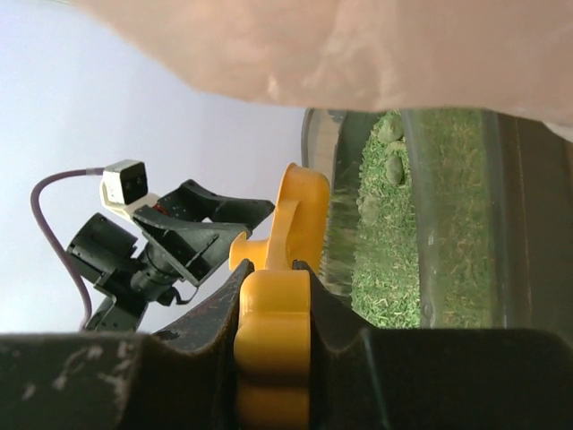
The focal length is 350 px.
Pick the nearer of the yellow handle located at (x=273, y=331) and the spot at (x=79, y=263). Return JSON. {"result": "yellow handle located at (x=273, y=331)"}
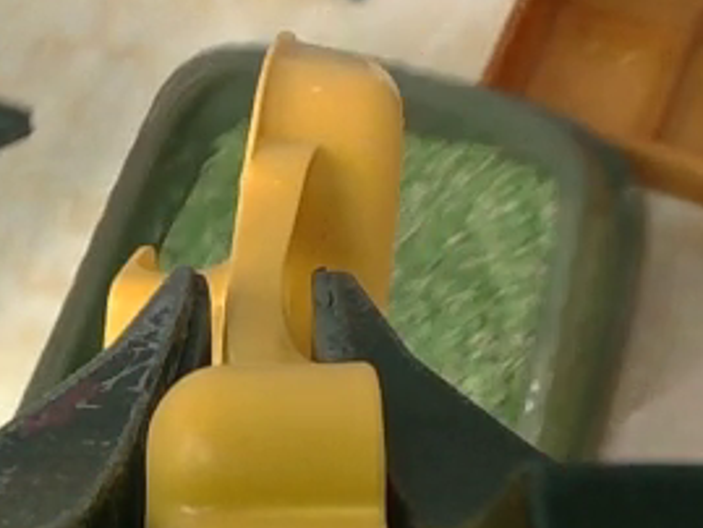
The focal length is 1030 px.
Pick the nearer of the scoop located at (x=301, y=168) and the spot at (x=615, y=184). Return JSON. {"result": "scoop located at (x=301, y=168)"}
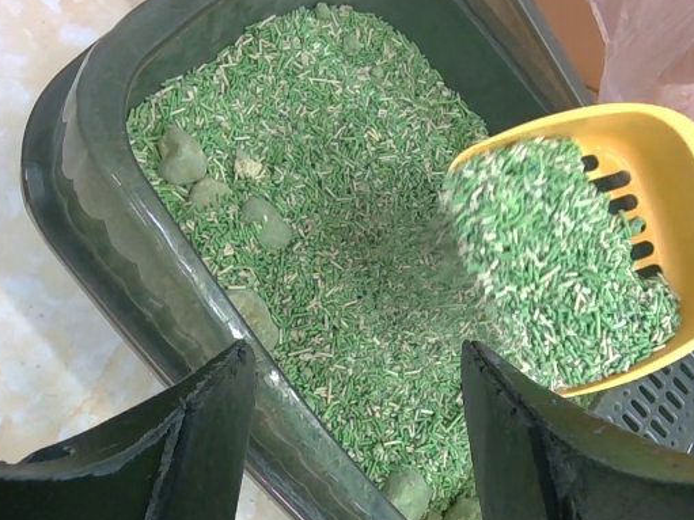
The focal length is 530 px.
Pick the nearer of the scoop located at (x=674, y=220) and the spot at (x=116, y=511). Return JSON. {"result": "spot at (x=116, y=511)"}
